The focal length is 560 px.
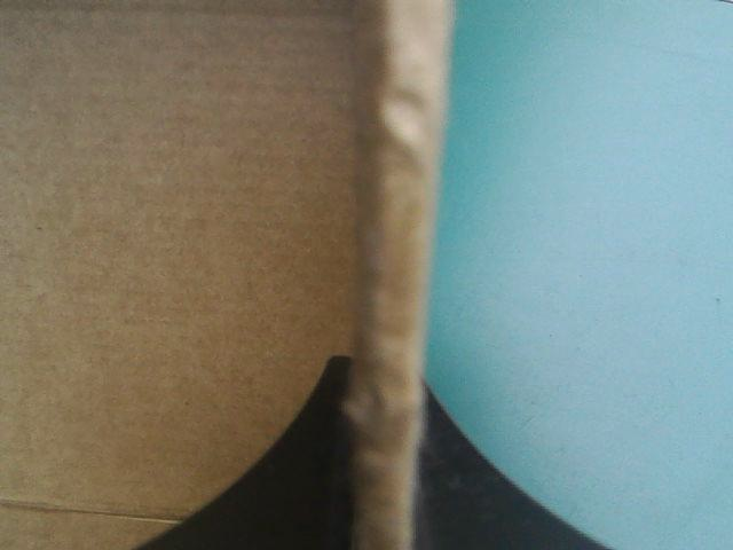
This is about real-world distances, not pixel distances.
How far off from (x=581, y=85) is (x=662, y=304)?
0.531 feet

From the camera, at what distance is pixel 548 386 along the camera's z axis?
32.3 cm

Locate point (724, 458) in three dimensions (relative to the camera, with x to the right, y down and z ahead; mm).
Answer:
(184, 108, 292)

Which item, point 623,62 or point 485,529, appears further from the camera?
point 623,62

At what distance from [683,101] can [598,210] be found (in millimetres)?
97

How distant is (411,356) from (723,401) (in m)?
0.167

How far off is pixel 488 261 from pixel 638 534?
0.541 feet

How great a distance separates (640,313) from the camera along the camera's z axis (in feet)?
1.076

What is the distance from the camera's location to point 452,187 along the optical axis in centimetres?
38.7

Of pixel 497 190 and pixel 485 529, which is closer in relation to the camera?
pixel 485 529

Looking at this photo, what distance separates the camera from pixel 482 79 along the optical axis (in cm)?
41.6

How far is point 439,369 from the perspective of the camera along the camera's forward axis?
1.117 feet

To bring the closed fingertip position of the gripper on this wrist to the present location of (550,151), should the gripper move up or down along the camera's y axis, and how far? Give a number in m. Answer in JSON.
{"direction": "up", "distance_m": 0.097}

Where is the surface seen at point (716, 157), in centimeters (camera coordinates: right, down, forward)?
(21.8, -5.6, 35.5)

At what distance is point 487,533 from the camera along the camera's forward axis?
6.2 centimetres

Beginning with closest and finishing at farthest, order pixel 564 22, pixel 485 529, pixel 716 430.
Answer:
pixel 485 529 < pixel 716 430 < pixel 564 22

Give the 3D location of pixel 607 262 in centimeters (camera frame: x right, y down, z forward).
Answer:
(14.6, 0.9, 34.3)

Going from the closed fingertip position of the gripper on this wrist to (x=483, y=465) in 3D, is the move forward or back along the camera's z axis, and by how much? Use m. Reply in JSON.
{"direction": "back", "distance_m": 0.044}

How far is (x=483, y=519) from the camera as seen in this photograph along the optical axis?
0.065 m

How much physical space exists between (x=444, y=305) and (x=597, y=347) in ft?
0.296

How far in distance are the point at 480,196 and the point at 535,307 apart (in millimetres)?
84

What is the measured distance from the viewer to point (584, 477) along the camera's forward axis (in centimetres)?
30.2

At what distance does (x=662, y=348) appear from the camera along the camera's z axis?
12.53 inches

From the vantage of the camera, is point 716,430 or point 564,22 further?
point 564,22

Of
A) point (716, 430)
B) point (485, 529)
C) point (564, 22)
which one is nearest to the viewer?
point (485, 529)

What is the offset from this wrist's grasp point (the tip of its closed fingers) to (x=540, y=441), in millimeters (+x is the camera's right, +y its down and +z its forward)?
(95, 74, 191)

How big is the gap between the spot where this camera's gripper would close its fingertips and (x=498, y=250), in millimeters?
255
